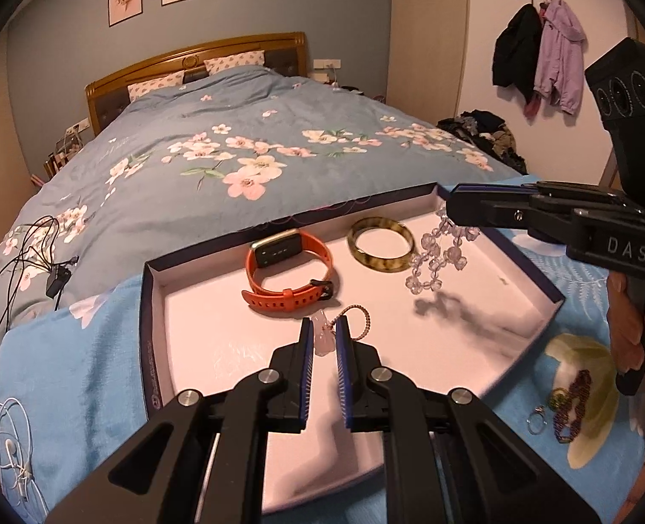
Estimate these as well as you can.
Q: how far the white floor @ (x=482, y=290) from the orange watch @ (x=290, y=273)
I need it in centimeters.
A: 16.6 centimeters
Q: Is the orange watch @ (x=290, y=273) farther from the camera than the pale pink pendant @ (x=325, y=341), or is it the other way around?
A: the orange watch
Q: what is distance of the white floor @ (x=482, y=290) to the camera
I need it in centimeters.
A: 19.7 centimeters
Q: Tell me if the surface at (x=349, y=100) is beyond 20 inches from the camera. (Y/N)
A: Y
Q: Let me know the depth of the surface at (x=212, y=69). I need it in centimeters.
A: 135.6 centimeters
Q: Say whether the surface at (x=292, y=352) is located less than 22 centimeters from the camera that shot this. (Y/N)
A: Y
